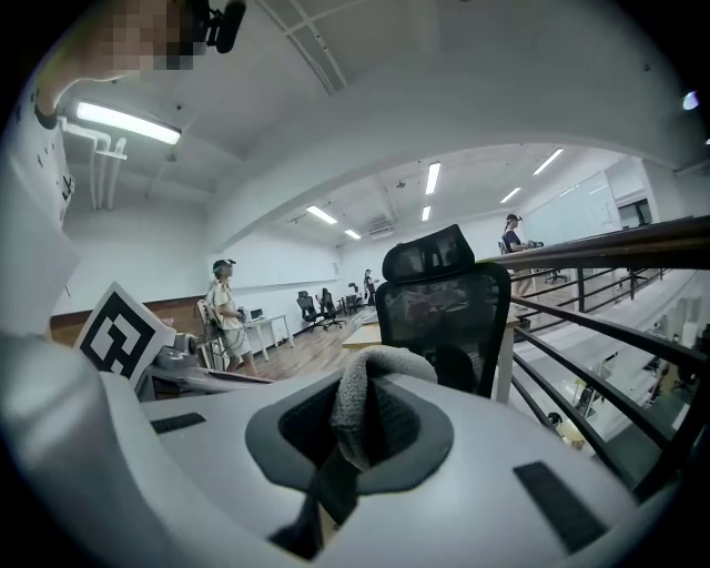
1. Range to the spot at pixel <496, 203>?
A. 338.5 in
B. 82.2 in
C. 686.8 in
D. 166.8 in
D. 166.8 in
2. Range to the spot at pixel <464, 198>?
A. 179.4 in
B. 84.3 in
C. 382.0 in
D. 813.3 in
A. 179.4 in
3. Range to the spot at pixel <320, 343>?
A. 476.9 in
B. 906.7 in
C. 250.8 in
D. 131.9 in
D. 131.9 in
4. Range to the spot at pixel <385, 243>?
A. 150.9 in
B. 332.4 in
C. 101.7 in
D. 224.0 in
D. 224.0 in
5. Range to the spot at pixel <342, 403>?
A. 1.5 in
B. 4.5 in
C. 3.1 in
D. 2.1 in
C. 3.1 in
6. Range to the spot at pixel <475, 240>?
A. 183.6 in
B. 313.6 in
A. 183.6 in
